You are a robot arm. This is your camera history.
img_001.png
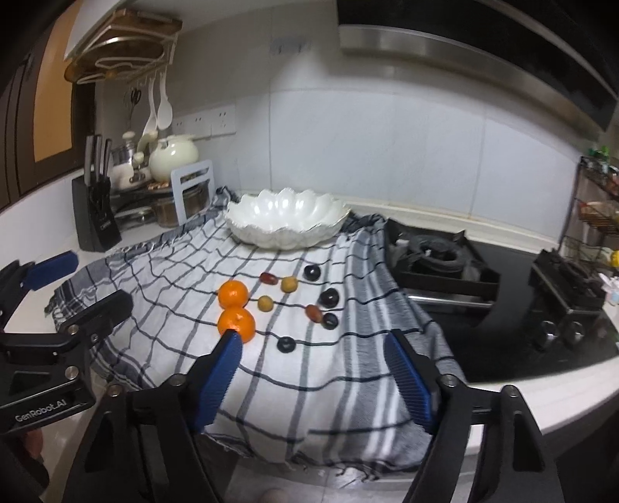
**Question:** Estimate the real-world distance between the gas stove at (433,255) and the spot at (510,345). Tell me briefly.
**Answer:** Roughly 21.1 cm in a straight line.

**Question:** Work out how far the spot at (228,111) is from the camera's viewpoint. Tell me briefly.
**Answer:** 55.6 cm or so.

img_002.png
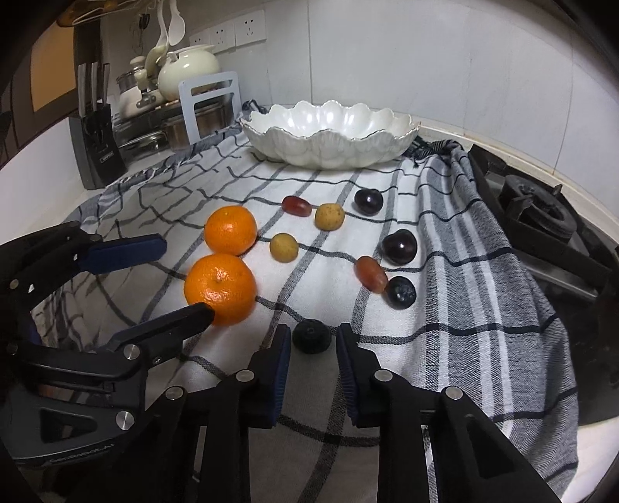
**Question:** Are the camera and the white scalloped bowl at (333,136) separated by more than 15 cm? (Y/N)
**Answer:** Y

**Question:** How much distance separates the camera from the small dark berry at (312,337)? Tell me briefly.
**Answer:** About 13.0 cm.

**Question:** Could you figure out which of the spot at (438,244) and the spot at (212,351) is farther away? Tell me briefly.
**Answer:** That would be the spot at (438,244).

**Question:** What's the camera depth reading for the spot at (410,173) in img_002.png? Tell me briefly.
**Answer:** 30.6 cm or so.

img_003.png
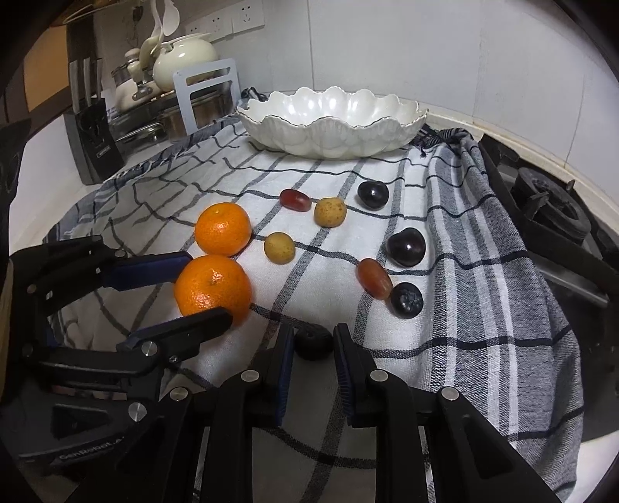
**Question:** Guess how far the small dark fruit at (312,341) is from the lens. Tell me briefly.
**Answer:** Looks like 12.0 cm.

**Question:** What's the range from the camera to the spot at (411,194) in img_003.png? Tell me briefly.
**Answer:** About 22.6 cm from the camera.

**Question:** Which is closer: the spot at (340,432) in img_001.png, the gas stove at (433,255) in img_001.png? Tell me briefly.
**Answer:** The closer one is the spot at (340,432) in img_001.png.

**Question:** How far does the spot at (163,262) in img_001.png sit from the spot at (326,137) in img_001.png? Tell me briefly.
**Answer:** It comes to 49.5 cm.

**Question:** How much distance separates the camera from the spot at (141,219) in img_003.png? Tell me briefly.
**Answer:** Roughly 23.0 cm from the viewpoint.

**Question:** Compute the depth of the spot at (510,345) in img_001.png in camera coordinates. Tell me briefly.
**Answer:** Estimated at 24.5 cm.

